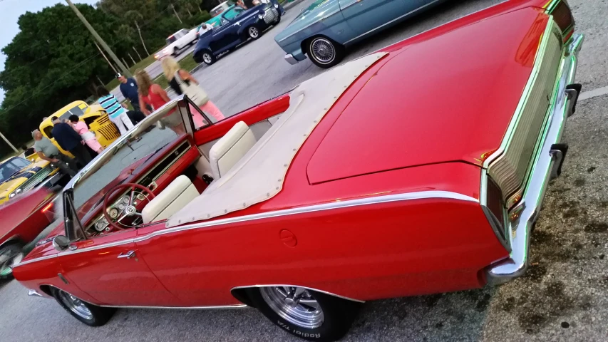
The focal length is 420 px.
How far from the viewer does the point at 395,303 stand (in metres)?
2.56

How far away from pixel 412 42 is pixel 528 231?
5.76 feet

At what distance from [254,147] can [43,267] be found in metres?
2.22

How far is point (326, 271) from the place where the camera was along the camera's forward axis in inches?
79.4

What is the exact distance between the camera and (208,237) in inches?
89.4

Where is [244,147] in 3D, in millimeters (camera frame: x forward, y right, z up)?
(3074, -438, 169)

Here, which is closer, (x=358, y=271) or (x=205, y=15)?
(x=358, y=271)

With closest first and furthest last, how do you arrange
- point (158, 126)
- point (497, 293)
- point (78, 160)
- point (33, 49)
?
point (497, 293), point (158, 126), point (78, 160), point (33, 49)

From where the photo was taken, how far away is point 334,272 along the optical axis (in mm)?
2002

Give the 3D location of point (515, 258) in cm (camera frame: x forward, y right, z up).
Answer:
(166, 83, -35)

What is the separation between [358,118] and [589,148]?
1.79 metres

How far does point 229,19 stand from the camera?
17.5 meters

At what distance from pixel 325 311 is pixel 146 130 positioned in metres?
2.14

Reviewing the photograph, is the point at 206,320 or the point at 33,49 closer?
the point at 206,320

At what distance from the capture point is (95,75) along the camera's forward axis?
128 feet

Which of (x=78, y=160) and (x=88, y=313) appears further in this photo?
(x=78, y=160)

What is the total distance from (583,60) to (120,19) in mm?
48977

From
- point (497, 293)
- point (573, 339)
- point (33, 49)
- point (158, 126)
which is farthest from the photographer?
point (33, 49)

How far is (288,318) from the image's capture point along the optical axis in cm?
256

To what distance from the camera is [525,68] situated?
2117 mm

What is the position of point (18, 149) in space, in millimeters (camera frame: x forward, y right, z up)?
(39812, -26984, 1990)

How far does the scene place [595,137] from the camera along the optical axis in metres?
2.95

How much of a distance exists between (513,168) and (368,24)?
556 cm
